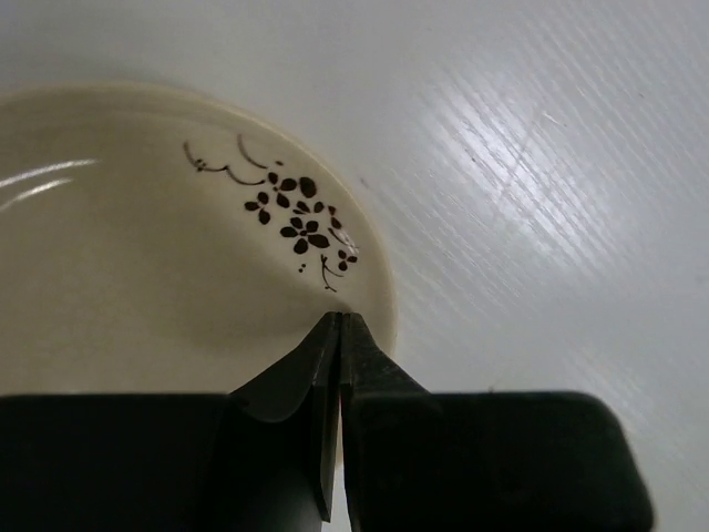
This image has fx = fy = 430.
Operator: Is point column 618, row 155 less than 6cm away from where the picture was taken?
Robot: no
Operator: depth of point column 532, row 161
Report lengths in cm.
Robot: I'd estimate 14cm.
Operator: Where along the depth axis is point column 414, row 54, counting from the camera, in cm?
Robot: I'd say 13cm.
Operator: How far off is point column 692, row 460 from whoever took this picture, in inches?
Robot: It's roughly 8in from the lens.
